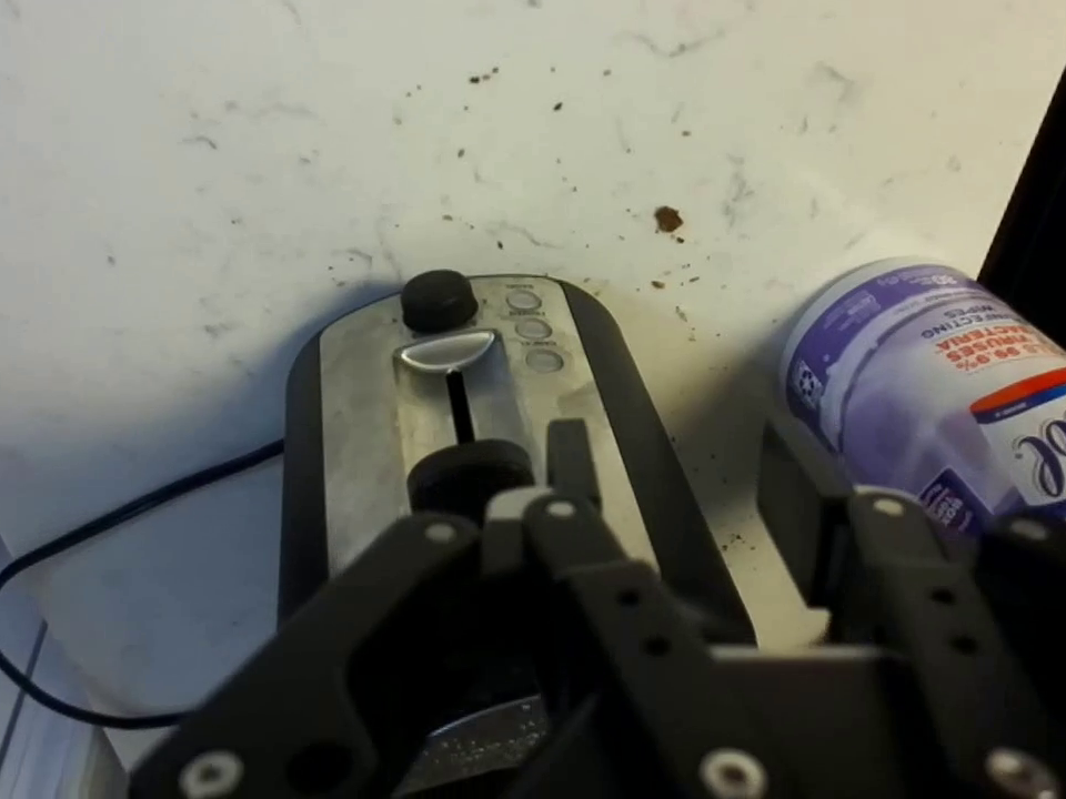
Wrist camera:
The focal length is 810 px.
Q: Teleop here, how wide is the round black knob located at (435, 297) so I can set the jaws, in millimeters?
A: The physical width of the round black knob located at (435, 297) comes out to 28 mm.
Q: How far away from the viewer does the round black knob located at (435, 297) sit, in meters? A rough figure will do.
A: Seen from the camera, the round black knob located at (435, 297) lies at a depth of 0.30 m.
